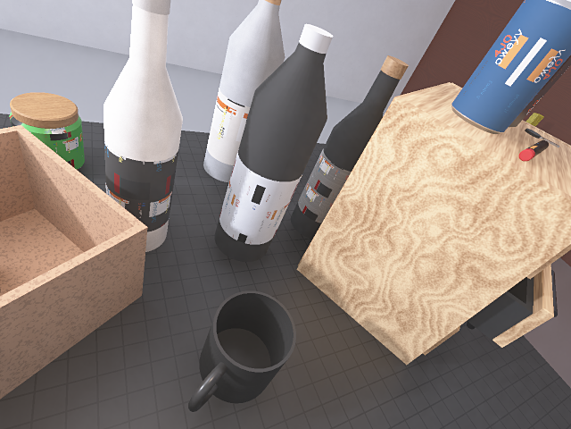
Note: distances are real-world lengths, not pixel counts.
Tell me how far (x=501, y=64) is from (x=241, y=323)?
0.397 metres

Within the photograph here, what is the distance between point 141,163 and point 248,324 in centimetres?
22.1

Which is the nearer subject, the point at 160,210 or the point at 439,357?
the point at 160,210

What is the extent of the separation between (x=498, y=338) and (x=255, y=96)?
1.289 feet

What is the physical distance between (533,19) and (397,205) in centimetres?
21.0

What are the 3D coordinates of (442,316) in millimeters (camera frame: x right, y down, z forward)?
(188, 122, 377)

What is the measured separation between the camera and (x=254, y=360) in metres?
0.365

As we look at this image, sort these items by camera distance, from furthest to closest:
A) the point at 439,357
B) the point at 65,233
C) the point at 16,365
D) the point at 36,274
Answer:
the point at 439,357
the point at 65,233
the point at 36,274
the point at 16,365

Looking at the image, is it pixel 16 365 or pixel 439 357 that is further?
pixel 439 357

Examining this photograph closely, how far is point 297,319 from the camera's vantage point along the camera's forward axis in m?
0.430

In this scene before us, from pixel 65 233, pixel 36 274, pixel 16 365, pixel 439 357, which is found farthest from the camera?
pixel 439 357

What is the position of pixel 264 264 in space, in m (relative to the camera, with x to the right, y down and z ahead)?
(-0.032, 0.076, 0.482)

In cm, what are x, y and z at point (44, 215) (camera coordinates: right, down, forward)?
(-31.3, 0.2, 40.8)

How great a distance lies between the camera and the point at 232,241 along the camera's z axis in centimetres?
44.8

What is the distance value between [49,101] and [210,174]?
0.257 metres

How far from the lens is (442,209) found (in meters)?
0.332

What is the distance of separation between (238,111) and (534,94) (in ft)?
1.250

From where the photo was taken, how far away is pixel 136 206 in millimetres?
366

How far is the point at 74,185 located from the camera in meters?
0.329

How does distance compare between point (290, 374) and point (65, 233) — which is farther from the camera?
point (65, 233)

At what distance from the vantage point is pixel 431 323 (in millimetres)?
389

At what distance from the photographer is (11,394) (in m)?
0.276

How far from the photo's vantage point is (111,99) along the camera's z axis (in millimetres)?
302
